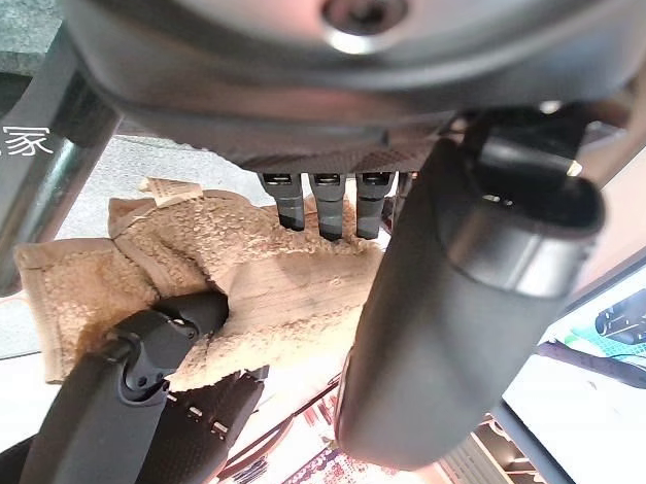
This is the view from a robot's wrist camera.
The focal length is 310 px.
From where the picture was taken, the spot at pixel x=468, y=237 is about 5.0cm away.
distance from the spot at pixel x=270, y=179 to the spot at pixel x=38, y=230 is roughly 26.5cm
Seen from the camera, the spot at pixel x=557, y=247 lies at a depth of 4.7cm.
The nearer to the camera, of the spot at pixel x=188, y=228 and the spot at pixel x=370, y=96, is the spot at pixel x=370, y=96.
The camera sees the spot at pixel x=38, y=230 at a depth of 27.5cm.
The image puts the spot at pixel x=270, y=179 at a depth of 12.7cm.
The spot at pixel x=325, y=281 sits 15.1cm from the camera.
A string stretched from the spot at pixel x=468, y=237 to the spot at pixel x=557, y=247 would measure 1.4cm.
